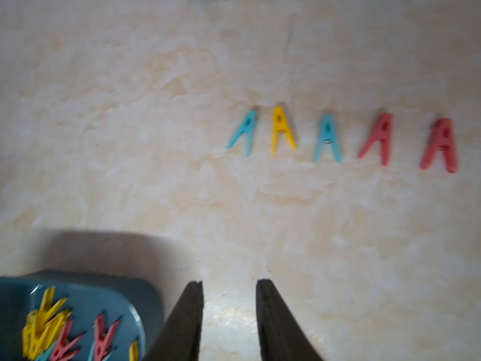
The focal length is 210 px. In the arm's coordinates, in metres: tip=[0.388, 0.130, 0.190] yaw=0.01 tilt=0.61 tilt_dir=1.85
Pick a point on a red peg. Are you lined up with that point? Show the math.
Red peg: pixel (103, 339)
Where the gripper would land if lowered vertically: (252, 239)
Gap right in the picture ≈ -0.205 m
Gap up in the picture ≈ -0.133 m
Picture right, in the arm's axes = (cos(yaw), sin(yaw)) = (cos(0.01), sin(0.01)) = (1.000, 0.010)
Picture up, in the arm's axes = (-sin(yaw), cos(yaw)) = (-0.010, 1.000)
Move = gap right × picture right + gap up × picture up = -0.205 × (1.000, 0.010) + (-0.133) × (-0.010, 1.000) = (-0.204, -0.135) m
Target = tip + move = (0.388, 0.130) + (-0.204, -0.135) = (0.184, -0.005) m
Distance to move = √((-0.204)² + (-0.135)²) = 0.245 m
Lined up (within 0.02 m)? 0.245 ≥ 0.02, so no
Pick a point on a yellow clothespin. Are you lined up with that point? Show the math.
Yellow clothespin: pixel (279, 121)
Where the gripper would land if lowered vertically: (252, 239)
Gap right in the picture ≈ 0.036 m
Gap up in the picture ≈ 0.139 m
Picture right, in the arm's axes = (cos(yaw), sin(yaw)) = (cos(0.01), sin(0.01)) = (1.000, 0.010)
Picture up, in the arm's axes = (-sin(yaw), cos(yaw)) = (-0.010, 1.000)
Move = gap right × picture right + gap up × picture up = 0.036 × (1.000, 0.010) + 0.139 × (-0.010, 1.000) = (0.035, 0.139) m
Target = tip + move = (0.388, 0.130) + (0.035, 0.139) = (0.423, 0.269) m
Distance to move = √(0.035² + 0.139²) = 0.143 m
Lined up (within 0.02 m)? 0.143 ≥ 0.02, so no
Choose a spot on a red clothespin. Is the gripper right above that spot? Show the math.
Red clothespin: pixel (441, 141)
Where the gripper would land if lowered vertically: (252, 239)
Gap right in the picture ≈ 0.205 m
Gap up in the picture ≈ 0.105 m
Picture right, in the arm's axes = (cos(yaw), sin(yaw)) = (cos(0.01), sin(0.01)) = (1.000, 0.010)
Picture up, in the arm's axes = (-sin(yaw), cos(yaw)) = (-0.010, 1.000)
Move = gap right × picture right + gap up × picture up = 0.205 × (1.000, 0.010) + 0.105 × (-0.010, 1.000) = (0.204, 0.107) m
Target = tip + move = (0.388, 0.130) + (0.204, 0.107) = (0.592, 0.237) m
Distance to move = √(0.204² + 0.107²) = 0.230 m
Lined up (within 0.02 m)? 0.230 ≥ 0.02, so no
